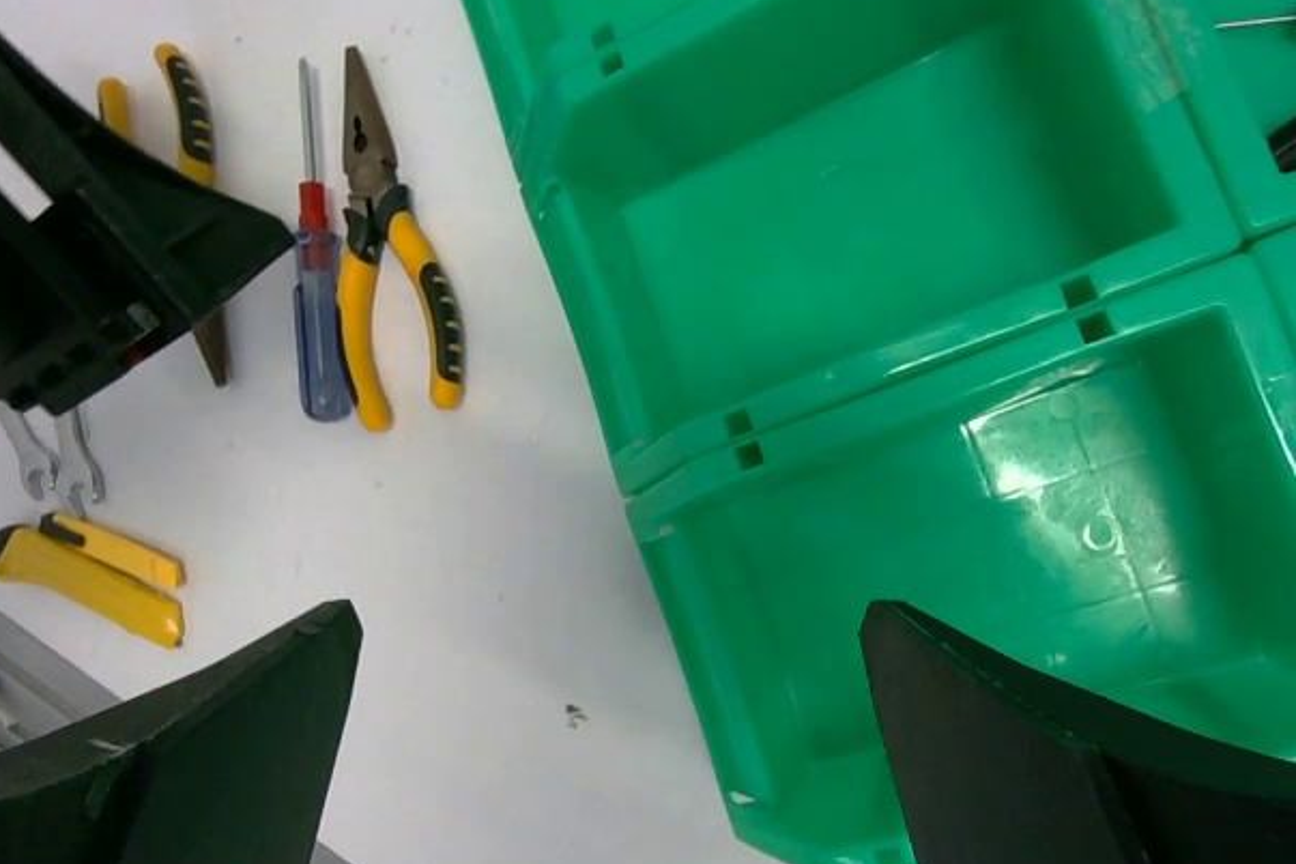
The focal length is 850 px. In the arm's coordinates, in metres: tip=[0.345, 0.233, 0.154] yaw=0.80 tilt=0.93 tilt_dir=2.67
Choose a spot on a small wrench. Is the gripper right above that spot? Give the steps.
Small wrench: at (39, 450)
Going straight down, the gripper lands at: (781, 562)
Offset right in the picture ≈ -0.387 m
Offset up in the picture ≈ 0.055 m
Picture right, in the arm's axes = (cos(yaw), sin(yaw)) = (cos(0.80), sin(0.80)) = (0.697, 0.717)
Picture up, in the arm's axes = (-sin(yaw), cos(yaw)) = (-0.717, 0.697)
Move = offset right × picture right + offset up × picture up = -0.387 × (0.697, 0.717) + 0.055 × (-0.717, 0.697) = (-0.309, -0.239) m
Target = tip + move = (0.345, 0.233) + (-0.309, -0.239) = (0.036, -0.006) m
Length of the move = √((-0.309)² + (-0.239)²) = 0.391 m
Lined up (within 0.02 m)? 0.391 ≥ 0.02, so no
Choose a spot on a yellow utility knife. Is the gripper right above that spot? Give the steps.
Yellow utility knife: at (89, 572)
Going straight down, the gripper lands at: (781, 562)
Offset right in the picture ≈ -0.342 m
Offset up in the picture ≈ -0.008 m
Picture right, in the arm's axes = (cos(yaw), sin(yaw)) = (cos(0.80), sin(0.80)) = (0.697, 0.717)
Picture up, in the arm's axes = (-sin(yaw), cos(yaw)) = (-0.717, 0.697)
Move = offset right × picture right + offset up × picture up = -0.342 × (0.697, 0.717) + (-0.008) × (-0.717, 0.697) = (-0.233, -0.251) m
Target = tip + move = (0.345, 0.233) + (-0.233, -0.251) = (0.112, -0.018) m
Length of the move = √((-0.233)² + (-0.251)²) = 0.342 m
Lined up (within 0.02 m)? 0.342 ≥ 0.02, so no
